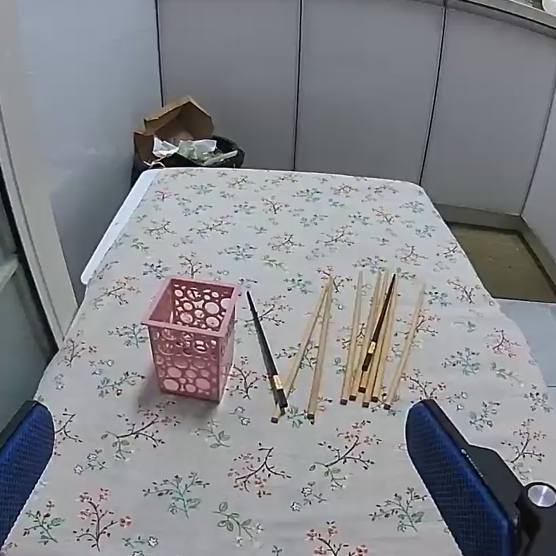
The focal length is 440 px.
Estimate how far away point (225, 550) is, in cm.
31.2
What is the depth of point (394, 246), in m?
0.669
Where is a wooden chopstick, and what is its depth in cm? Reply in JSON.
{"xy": [316, 383], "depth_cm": 45.6}
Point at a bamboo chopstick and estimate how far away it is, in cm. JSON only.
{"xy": [359, 284], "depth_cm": 59.4}
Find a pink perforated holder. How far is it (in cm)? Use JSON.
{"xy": [187, 360], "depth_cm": 41.2}
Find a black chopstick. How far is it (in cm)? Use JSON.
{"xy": [269, 360], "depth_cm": 47.9}
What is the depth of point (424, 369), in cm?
46.9
